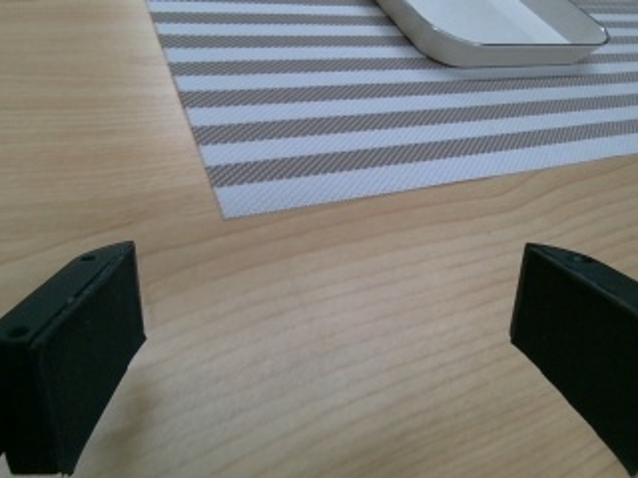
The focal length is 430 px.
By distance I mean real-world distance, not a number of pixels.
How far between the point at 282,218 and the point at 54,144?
0.285 feet

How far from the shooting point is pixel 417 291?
15.3cm

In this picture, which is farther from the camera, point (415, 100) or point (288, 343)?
point (415, 100)

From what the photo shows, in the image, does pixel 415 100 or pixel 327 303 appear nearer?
pixel 327 303

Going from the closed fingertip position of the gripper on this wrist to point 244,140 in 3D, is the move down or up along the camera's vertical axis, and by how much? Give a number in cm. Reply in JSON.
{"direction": "up", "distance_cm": 4.7}

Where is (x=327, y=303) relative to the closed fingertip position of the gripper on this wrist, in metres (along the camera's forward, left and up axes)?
(0.027, 0.000, -0.014)

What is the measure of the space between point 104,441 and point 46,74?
149 mm

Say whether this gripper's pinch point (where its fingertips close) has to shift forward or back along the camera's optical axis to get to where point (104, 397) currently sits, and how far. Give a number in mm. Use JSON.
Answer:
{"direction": "back", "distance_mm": 37}

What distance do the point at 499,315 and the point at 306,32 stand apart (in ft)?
0.593

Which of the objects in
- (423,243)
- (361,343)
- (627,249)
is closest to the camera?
(361,343)

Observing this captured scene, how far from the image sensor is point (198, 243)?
140 millimetres

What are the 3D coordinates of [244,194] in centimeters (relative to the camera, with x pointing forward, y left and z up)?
(15.8, 2.8, 1.7)

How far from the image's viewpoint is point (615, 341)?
0.242ft

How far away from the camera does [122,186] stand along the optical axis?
146 mm

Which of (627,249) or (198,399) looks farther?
(627,249)

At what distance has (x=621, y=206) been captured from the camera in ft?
0.718

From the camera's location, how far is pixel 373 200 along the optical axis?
6.86 inches

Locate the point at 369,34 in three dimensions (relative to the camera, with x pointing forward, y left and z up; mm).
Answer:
(259, -30, 122)

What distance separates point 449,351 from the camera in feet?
0.467

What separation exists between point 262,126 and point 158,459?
0.131 meters

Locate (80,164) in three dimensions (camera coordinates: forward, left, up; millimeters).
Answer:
(147, 85, 27)

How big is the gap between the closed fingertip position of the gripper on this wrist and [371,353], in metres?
0.038

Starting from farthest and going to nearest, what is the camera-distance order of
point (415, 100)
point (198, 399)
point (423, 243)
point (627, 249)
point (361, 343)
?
point (415, 100), point (627, 249), point (423, 243), point (361, 343), point (198, 399)

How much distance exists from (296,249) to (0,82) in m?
0.135

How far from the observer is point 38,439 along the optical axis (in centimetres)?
6.0

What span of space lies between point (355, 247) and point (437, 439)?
0.066 m

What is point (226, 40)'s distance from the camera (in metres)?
0.217
